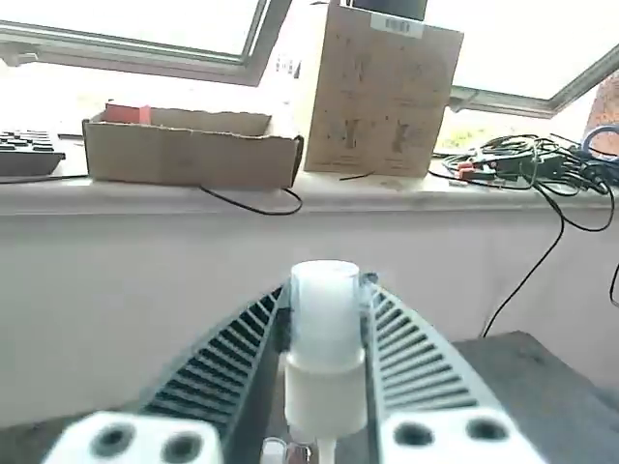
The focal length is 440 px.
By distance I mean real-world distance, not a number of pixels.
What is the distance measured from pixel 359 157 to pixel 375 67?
0.338ft

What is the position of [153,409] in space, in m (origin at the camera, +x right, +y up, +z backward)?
(-0.030, -0.035, -0.085)

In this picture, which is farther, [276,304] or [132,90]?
[132,90]

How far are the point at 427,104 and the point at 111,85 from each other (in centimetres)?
58.9

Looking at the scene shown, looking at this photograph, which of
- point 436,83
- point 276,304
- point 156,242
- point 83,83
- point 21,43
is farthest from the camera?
point 83,83

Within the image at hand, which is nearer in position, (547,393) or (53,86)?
(547,393)

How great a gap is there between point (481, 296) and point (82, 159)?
57.5cm

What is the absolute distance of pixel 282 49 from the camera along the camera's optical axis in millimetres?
888

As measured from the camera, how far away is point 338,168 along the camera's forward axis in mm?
528

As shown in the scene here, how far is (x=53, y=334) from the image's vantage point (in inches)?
17.10

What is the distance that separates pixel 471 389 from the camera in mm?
86

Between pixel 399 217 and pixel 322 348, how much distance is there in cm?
45.1

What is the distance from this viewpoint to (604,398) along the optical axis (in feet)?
2.018

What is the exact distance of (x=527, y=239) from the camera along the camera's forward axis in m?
0.672

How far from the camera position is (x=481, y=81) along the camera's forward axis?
1.105 meters

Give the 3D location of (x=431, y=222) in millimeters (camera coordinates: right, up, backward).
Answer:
(162, 12, -580)

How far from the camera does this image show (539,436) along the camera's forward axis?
0.533 metres
